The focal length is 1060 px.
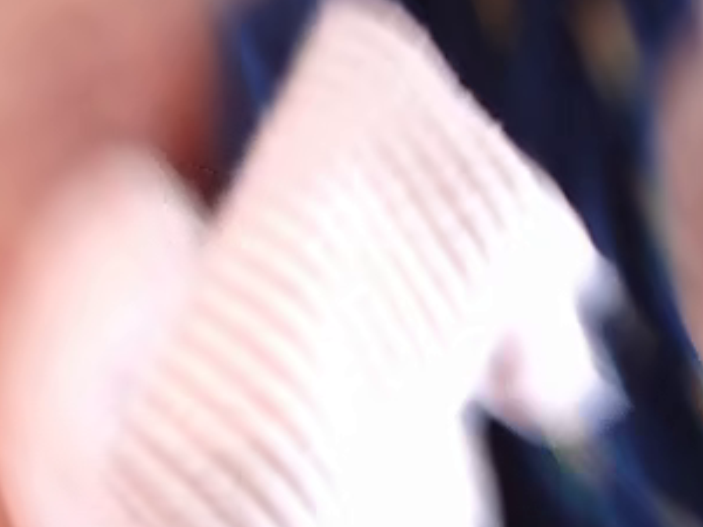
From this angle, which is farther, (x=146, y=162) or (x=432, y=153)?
(x=146, y=162)

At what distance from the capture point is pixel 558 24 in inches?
11.01

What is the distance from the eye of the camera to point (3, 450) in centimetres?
22.4

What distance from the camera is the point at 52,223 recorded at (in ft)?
0.793

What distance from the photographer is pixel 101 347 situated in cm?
22.6

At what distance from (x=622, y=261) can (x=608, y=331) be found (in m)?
0.020

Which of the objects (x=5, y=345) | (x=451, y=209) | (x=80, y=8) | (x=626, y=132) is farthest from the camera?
(x=626, y=132)

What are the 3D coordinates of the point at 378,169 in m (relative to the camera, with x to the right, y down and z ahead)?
(0.003, -0.011, 0.127)

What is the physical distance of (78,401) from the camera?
22.2 cm

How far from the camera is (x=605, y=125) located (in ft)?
0.919

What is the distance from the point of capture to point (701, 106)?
31.9cm

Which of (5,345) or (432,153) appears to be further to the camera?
(5,345)

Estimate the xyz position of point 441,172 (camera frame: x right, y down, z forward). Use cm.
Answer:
(1.1, -1.1, 12.9)

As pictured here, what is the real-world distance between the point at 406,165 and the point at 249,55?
13.5 cm

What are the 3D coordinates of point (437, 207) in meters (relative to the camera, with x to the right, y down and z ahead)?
(0.010, -0.006, 0.127)

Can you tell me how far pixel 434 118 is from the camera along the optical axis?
0.132m

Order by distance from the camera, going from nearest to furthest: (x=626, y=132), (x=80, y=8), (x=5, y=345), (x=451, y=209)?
(x=451, y=209) → (x=5, y=345) → (x=80, y=8) → (x=626, y=132)

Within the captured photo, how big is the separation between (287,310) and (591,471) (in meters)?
0.159

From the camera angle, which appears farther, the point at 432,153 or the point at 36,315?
the point at 36,315

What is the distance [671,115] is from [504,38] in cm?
6.6

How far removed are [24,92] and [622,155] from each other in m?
0.150

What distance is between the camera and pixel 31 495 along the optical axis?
0.217m
